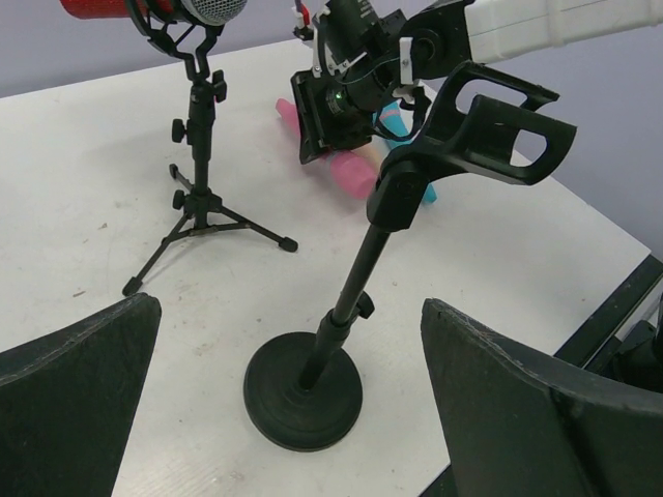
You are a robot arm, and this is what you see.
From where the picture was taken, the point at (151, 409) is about 390 mm away.
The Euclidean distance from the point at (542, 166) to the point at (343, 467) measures 326 mm.
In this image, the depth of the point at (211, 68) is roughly 745 mm.
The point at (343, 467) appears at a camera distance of 401 mm.
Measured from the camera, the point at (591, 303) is 607 mm away.
